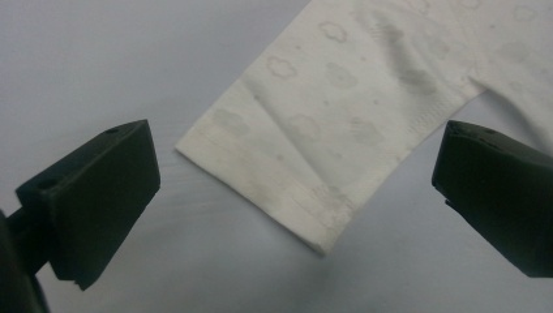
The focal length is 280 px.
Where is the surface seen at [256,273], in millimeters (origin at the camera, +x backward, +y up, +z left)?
(-125, -51, 9)

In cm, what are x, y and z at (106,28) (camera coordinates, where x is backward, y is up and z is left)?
(-15.4, 7.1, 9.4)

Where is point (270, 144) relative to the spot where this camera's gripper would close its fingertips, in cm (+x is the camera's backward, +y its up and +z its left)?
(-3.5, 0.2, 0.8)

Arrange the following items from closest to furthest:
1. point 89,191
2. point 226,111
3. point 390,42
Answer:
1. point 89,191
2. point 226,111
3. point 390,42

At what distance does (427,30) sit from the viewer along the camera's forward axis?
179 millimetres

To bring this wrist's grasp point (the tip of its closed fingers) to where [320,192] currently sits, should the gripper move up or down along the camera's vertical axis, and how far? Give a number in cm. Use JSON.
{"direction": "down", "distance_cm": 2.2}

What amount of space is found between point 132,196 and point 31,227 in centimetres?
2.4

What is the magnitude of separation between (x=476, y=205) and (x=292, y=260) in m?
0.078

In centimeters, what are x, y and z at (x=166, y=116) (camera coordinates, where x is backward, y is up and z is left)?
(-14.3, 2.0, 5.6)

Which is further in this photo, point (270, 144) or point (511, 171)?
point (270, 144)

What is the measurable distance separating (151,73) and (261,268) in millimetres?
113

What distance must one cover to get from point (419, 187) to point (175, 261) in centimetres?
12.4

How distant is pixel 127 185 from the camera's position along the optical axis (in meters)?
0.074

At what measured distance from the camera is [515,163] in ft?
0.206

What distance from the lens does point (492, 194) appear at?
0.227 ft

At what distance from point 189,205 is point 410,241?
107 mm

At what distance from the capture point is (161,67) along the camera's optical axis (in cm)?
15.1

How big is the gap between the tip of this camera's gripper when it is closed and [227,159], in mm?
42

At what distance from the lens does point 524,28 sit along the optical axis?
7.20 inches

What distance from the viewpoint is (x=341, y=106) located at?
155mm

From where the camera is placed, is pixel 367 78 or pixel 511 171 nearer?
pixel 511 171

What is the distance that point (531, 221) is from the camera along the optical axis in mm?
61

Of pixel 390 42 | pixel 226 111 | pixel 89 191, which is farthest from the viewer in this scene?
pixel 390 42

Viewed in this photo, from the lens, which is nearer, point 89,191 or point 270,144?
point 89,191

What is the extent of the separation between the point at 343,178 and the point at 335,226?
0.024m

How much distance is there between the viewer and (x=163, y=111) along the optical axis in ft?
0.470

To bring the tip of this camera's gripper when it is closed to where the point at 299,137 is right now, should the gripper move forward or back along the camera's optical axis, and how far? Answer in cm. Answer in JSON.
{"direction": "forward", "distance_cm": 3.9}
